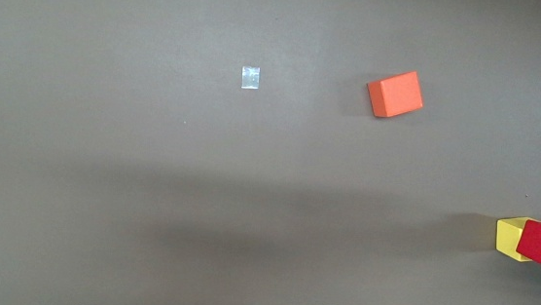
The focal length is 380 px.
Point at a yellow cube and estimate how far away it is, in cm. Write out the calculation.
Position in the image: (509, 227)
Edge pixels: (513, 257), (514, 218)
Span in the image = sqrt((514 - 513)^2 + (257 - 218)^2) = 39 px
Real span ≈ 5.8 cm
Distance from the camera = focal length * real span / span in the image = 380 * 5.8 / 39 = 56.5 cm
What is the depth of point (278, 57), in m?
0.535
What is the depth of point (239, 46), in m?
0.532
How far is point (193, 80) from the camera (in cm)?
53.9
